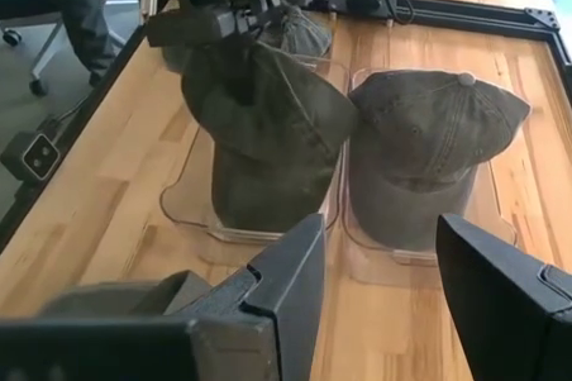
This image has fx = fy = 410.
In reality, the hat near (441, 119) is 154 mm wide.
The distance between the lens and the hat near (441, 119) is 400 mm.
